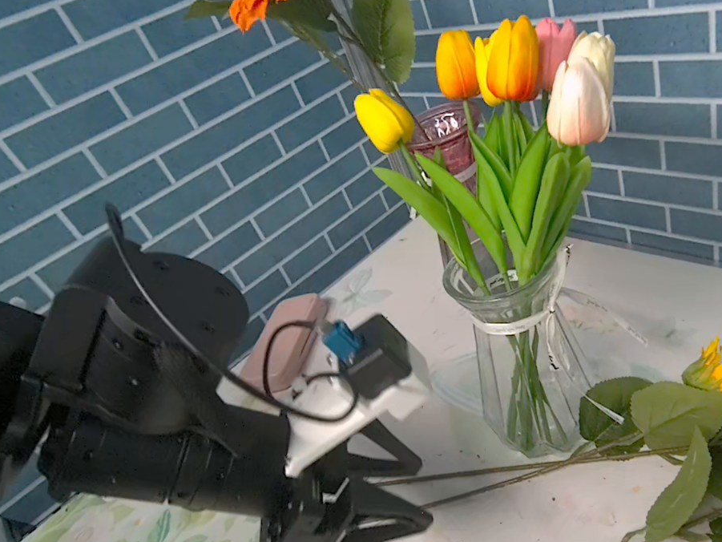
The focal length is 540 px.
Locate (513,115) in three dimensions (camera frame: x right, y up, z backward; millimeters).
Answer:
(106, 99, -371)

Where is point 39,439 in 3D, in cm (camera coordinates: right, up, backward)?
(-14.6, -7.7, -29.8)

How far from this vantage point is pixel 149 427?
0.969ft

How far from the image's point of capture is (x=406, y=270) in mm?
850

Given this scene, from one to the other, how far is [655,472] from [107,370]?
0.40 m

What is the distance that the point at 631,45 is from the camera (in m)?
0.55

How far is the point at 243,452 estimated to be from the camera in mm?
314

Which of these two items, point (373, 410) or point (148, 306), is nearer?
point (148, 306)

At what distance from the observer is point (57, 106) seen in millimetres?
740

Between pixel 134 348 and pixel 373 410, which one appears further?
pixel 373 410

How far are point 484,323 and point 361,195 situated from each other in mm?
560

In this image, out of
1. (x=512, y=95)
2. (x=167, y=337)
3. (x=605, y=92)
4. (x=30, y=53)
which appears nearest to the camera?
(x=167, y=337)

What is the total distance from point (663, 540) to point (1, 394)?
420mm

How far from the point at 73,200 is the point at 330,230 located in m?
0.34

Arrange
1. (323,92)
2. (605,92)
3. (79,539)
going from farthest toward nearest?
(323,92) → (79,539) → (605,92)

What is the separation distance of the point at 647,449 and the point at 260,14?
444mm

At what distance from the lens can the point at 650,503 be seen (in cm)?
39.1

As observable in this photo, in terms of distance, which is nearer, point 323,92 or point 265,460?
point 265,460

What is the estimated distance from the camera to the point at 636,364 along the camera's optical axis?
0.51m

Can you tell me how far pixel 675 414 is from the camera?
0.38m

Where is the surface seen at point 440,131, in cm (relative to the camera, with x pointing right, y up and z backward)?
(9.7, 14.7, -64.2)

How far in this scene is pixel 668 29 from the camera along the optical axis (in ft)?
1.66

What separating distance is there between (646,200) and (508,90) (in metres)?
0.38
